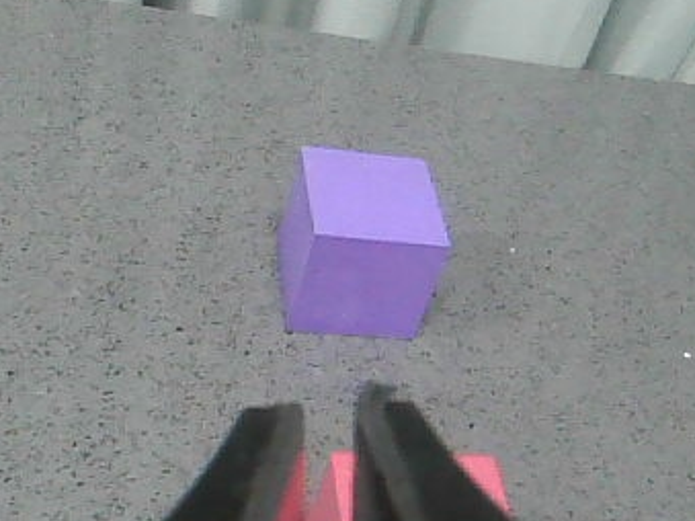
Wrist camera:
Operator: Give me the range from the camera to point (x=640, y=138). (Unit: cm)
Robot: 64.8 cm
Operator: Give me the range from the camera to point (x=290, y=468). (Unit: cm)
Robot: 10.1 cm
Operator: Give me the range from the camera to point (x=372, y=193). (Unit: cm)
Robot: 44.3 cm
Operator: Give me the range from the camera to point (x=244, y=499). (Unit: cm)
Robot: 9.3 cm
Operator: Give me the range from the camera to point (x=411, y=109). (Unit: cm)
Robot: 61.2 cm
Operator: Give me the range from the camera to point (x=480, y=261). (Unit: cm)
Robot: 52.1 cm
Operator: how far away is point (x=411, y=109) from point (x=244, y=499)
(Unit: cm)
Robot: 53.4 cm
